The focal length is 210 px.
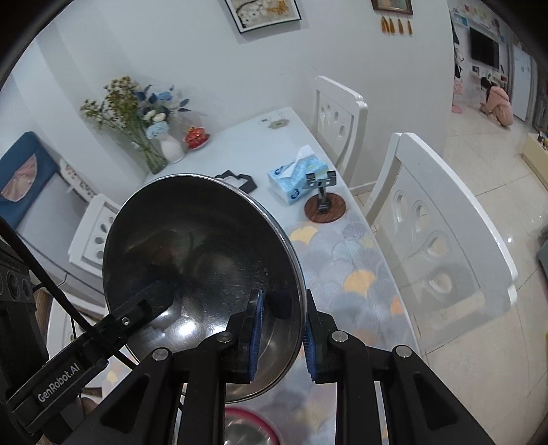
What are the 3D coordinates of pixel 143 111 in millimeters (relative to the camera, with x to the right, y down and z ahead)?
(-577, -574, 655)

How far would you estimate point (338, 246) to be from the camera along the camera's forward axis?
0.388m

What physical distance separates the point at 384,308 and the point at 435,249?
0.454 feet

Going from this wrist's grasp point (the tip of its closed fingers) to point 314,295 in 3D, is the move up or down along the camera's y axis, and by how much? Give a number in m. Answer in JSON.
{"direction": "down", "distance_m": 0.055}

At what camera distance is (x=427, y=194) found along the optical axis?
284 millimetres

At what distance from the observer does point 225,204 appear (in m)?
0.105

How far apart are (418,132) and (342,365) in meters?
1.476

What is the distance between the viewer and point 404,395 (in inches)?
1.72

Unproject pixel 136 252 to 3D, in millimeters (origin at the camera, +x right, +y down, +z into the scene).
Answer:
(-86, 6, 110)

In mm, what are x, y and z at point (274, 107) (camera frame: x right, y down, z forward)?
(-3, -634, 843)

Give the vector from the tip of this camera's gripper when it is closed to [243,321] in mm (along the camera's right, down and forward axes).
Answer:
(-15, -2, -41)

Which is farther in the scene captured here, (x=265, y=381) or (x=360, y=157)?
(x=360, y=157)

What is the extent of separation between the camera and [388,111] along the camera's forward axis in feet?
2.870

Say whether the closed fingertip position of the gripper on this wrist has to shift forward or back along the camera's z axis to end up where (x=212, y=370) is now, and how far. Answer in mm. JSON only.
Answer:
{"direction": "back", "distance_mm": 73}

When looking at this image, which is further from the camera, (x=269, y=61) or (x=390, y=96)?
(x=390, y=96)

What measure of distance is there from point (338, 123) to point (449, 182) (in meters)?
0.467

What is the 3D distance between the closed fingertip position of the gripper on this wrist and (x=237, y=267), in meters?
0.033

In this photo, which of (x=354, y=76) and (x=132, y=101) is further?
(x=354, y=76)

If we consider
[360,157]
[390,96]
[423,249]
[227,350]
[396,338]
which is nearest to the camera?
[227,350]

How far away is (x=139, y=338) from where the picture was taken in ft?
0.337

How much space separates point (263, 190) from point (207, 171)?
0.289 m

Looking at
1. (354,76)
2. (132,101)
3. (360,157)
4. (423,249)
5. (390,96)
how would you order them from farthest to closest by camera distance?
(360,157) > (390,96) > (354,76) > (132,101) > (423,249)

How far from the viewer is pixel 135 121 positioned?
66.0 centimetres

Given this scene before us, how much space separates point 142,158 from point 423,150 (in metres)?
1.166

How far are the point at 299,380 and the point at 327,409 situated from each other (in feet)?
0.228

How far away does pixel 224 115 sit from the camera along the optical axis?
0.829m

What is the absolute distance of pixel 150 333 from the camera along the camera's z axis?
0.111m
